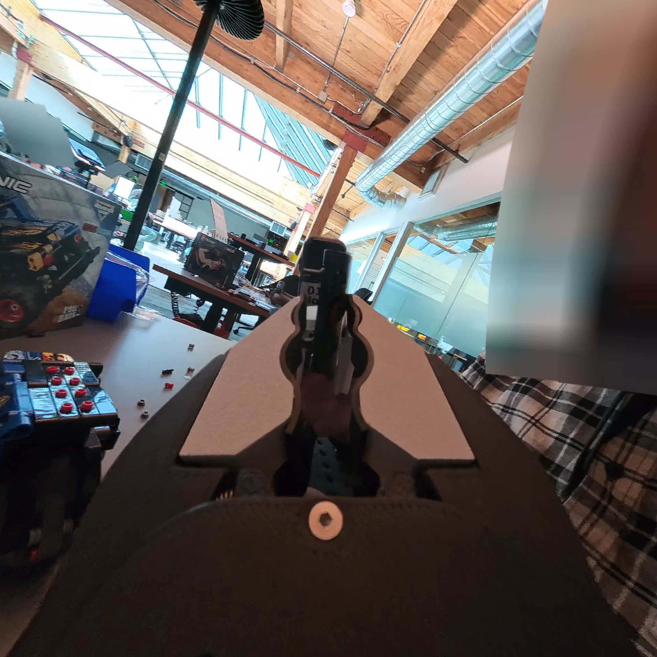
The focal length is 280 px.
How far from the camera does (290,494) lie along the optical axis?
0.785 feet

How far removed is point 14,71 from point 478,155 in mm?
7434

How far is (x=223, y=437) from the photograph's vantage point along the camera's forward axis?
67 millimetres

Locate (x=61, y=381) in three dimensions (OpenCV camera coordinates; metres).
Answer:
(-0.157, 0.031, 0.162)

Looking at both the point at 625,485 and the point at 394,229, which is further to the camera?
the point at 394,229

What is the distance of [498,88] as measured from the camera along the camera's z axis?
276.1 cm

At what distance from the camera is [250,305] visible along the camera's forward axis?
1621 mm

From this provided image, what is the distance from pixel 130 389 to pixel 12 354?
0.441ft

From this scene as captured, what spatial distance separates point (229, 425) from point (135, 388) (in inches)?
13.35

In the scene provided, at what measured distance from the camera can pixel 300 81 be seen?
360.8cm

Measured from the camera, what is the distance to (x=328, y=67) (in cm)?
283.3

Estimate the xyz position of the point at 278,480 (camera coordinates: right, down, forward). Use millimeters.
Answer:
(-44, 133, 243)

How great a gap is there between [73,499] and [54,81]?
793.2 cm

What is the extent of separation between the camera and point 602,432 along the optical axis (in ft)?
0.739

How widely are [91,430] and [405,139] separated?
3482mm

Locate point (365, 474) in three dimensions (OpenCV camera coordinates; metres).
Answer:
(0.043, 0.174, 0.333)

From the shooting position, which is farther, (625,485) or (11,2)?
(11,2)

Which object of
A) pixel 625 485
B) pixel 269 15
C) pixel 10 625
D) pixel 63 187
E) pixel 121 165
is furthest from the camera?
pixel 269 15

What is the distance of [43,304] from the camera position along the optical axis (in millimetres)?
339

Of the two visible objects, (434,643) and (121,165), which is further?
(121,165)

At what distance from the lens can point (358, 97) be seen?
3.719 meters

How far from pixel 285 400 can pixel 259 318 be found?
2.015 metres

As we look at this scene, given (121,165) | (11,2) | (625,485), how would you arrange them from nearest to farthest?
(625,485) < (121,165) < (11,2)
